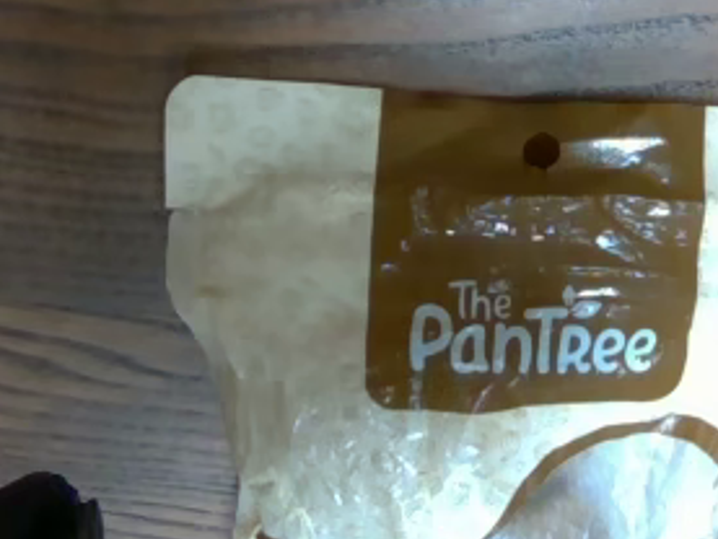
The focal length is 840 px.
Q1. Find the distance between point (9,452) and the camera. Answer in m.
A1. about 0.224 meters

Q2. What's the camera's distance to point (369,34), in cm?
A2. about 18.0 centimeters

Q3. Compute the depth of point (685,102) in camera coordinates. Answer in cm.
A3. about 18.1 centimeters

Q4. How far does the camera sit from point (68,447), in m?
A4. about 0.223 meters

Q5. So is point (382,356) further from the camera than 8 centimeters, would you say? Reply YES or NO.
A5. YES

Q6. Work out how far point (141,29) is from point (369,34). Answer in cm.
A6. about 4.7 centimeters

